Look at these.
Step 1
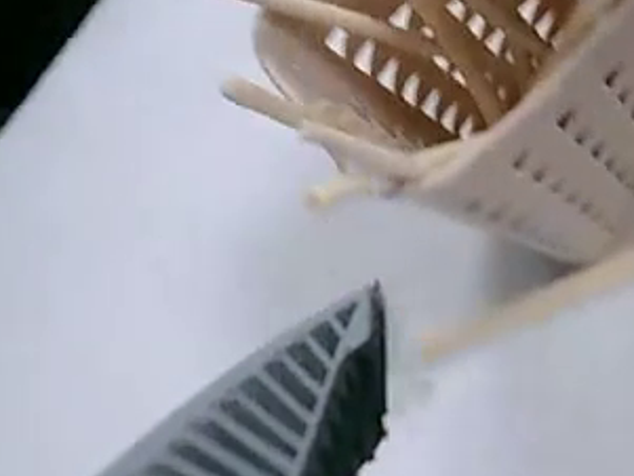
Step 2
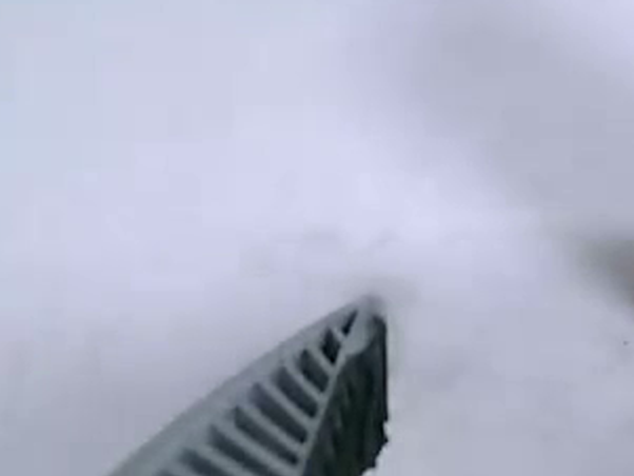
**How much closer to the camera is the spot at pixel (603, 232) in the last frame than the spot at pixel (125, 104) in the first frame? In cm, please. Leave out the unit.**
23.0

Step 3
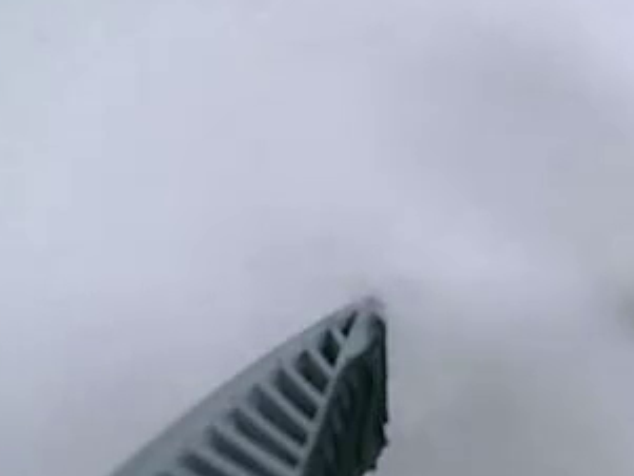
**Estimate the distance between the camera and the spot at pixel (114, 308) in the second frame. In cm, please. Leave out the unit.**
28.7

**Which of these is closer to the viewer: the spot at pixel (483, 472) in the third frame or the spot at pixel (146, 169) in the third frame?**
spot at pixel (483, 472) in the third frame

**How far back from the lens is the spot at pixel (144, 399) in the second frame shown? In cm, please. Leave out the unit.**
26.8

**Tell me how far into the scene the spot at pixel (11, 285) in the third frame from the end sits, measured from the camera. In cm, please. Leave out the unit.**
53.8

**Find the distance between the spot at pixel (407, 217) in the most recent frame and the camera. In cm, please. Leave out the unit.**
30.5

